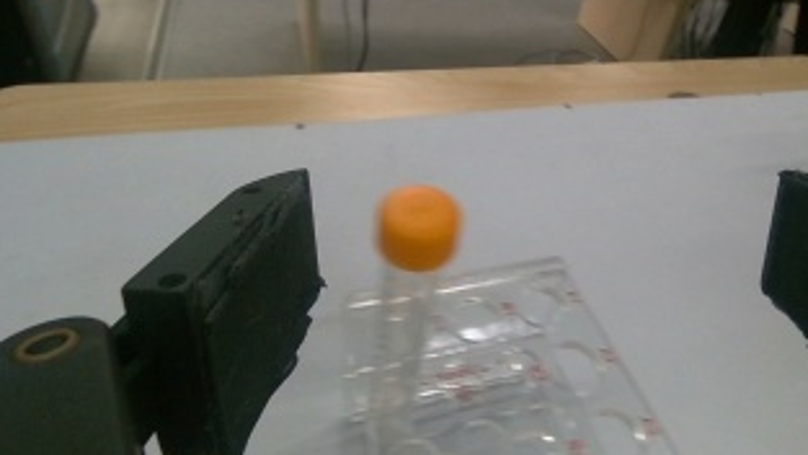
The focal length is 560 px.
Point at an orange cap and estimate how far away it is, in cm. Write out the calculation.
Pixel: (419, 210)
Opposite edges: (418, 187), (418, 270)
Span in pixels = 270 - 187 = 83 px
Actual span ≈ 2.1 cm
Depth = focal length * actual span / span in pixels = 560 * 2.1 / 83 = 14.2 cm
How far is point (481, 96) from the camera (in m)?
0.466
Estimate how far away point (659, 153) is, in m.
0.403
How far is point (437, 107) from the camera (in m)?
0.444
